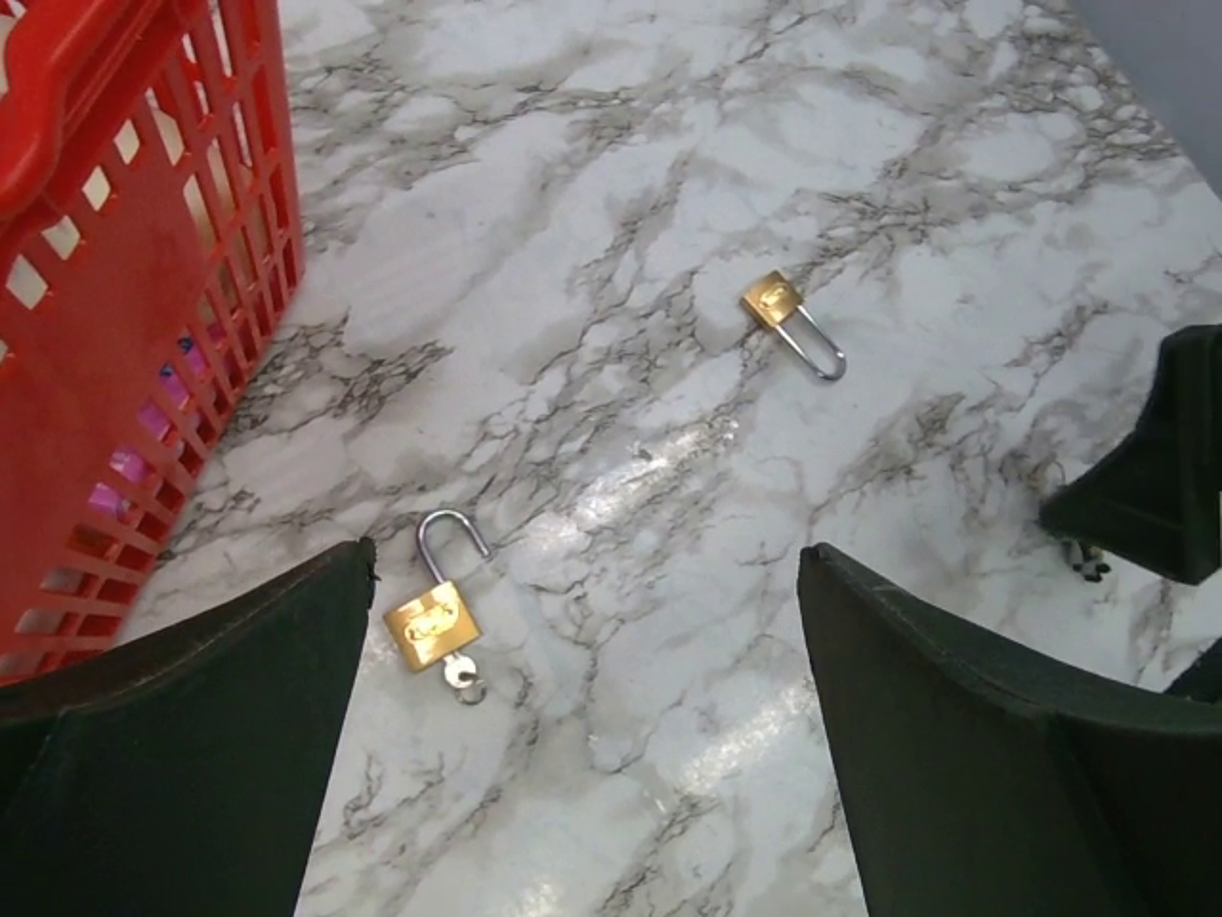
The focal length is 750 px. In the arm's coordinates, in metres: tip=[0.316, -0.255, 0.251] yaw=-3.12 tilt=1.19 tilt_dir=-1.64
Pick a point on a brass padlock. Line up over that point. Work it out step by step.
Brass padlock: pixel (432, 621)
Spot straight below the gripper: (506, 648)
Error right in the picture ≈ -0.036 m
Error up in the picture ≈ 0.011 m
Picture right, in the arm's axes = (cos(yaw), sin(yaw)) = (cos(-3.12), sin(-3.12)) = (-1.000, -0.022)
Picture up, in the arm's axes = (-sin(yaw), cos(yaw)) = (0.022, -1.000)
Move = error right · picture right + error up · picture up = -0.036 · (-1.000, -0.022) + 0.011 · (0.022, -1.000) = (0.036, -0.010) m
Goal = tip + move = (0.316, -0.255) + (0.036, -0.010) = (0.352, -0.265) m
Length of the move = √(0.036² + (-0.010)²) = 0.037 m
Already lined up (within 0.02 m)? 0.037 ≥ 0.02, so no
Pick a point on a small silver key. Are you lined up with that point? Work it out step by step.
Small silver key: pixel (461, 673)
Spot straight below the gripper: (506, 648)
Error right in the picture ≈ -0.020 m
Error up in the picture ≈ -0.013 m
Picture right, in the arm's axes = (cos(yaw), sin(yaw)) = (cos(-3.12), sin(-3.12)) = (-1.000, -0.022)
Picture up, in the arm's axes = (-sin(yaw), cos(yaw)) = (0.022, -1.000)
Move = error right · picture right + error up · picture up = -0.020 · (-1.000, -0.022) + (-0.013) · (0.022, -1.000) = (0.020, 0.013) m
Goal = tip + move = (0.316, -0.255) + (0.020, 0.013) = (0.336, -0.242) m
Length of the move = √(0.020² + 0.013²) = 0.024 m
Lined up (within 0.02 m)? 0.024 ≥ 0.02, so no
